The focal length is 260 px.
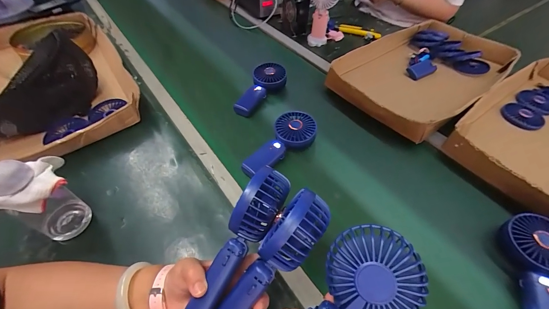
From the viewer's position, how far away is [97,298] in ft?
0.973

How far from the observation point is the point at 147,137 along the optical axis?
0.541 m

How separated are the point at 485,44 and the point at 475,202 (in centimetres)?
56.5

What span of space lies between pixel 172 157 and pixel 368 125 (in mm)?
444

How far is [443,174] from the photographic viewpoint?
0.524m

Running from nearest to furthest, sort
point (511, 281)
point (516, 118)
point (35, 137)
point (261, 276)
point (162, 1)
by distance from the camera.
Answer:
point (261, 276)
point (511, 281)
point (35, 137)
point (516, 118)
point (162, 1)

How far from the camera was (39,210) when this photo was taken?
328 millimetres

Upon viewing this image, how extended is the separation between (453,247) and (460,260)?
0.021 meters

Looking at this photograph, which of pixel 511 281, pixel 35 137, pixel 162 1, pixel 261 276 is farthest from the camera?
pixel 162 1

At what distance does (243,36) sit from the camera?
903 millimetres

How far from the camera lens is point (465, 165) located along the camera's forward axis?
1.676 ft

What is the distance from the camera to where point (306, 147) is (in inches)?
21.49

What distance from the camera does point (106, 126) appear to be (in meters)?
0.518

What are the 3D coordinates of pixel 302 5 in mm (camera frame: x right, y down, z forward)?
(88, -461, 795)

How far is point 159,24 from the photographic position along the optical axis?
0.892 metres

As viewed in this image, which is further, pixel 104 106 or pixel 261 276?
pixel 104 106

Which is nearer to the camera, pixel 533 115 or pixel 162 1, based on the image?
pixel 533 115

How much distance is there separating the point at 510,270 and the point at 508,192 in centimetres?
13.7

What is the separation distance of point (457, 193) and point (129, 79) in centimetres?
72.9

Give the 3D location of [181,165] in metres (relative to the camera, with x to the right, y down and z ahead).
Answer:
(-0.180, 0.022, 0.496)

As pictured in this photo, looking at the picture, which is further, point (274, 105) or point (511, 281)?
point (274, 105)

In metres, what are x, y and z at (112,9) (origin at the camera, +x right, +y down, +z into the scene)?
(-0.615, -0.553, 0.977)

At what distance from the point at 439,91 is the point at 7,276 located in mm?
1000
